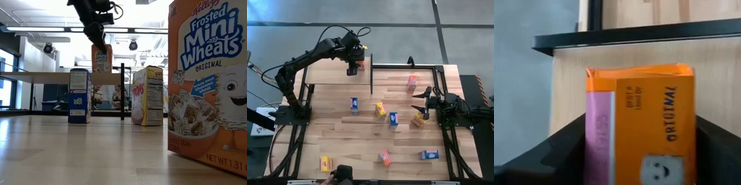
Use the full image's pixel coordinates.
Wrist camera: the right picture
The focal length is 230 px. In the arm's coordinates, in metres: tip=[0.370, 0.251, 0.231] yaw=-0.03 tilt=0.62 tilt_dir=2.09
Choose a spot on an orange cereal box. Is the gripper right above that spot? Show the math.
Orange cereal box: pixel (640, 138)
Going straight down, the gripper lands at: (641, 122)
Gap right in the image ≈ 0.008 m
Gap up in the image ≈ -0.005 m
Image right, in the arm's axes = (cos(yaw), sin(yaw)) = (cos(-0.03), sin(-0.03)) = (1.000, -0.030)
Image up, in the arm's axes = (-sin(yaw), cos(yaw)) = (0.030, 1.000)
Move = gap right × image right + gap up × image up = 0.008 × (1.000, -0.030) + (-0.005) × (0.030, 1.000) = (0.008, -0.005) m
New position = tip + move = (0.370, 0.251) + (0.008, -0.005) = (0.378, 0.246) m
Distance to move = √(0.008² + (-0.005)²) = 0.009 m
Lined up (within 0.02 m)? 0.009 < 0.02, so yes
